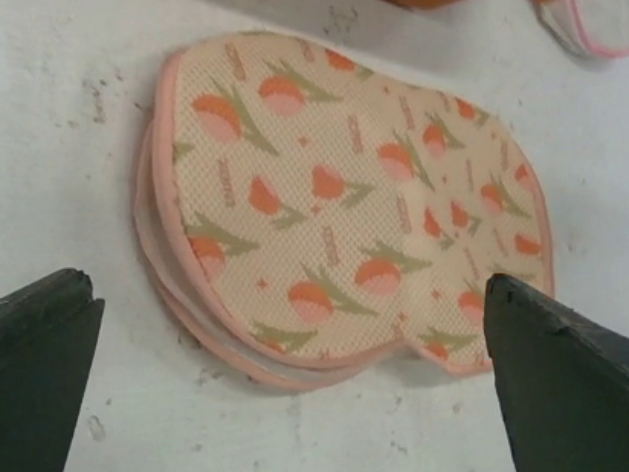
The point at 452,156 — depth?
0.429 m
Can you tell me whether the point at 605,101 or the point at 481,286 is closer to the camera?
The point at 481,286
Find out if the point at 611,249 is farther than 1 m from the camera
No
Give the depth of the point at 573,466 relative to the camera.
0.098 m
Tell me how far into the scene the point at 318,416 sits, measured from the camera.
0.366 m
The point at 20,336 is how far from the camera?
0.110 m
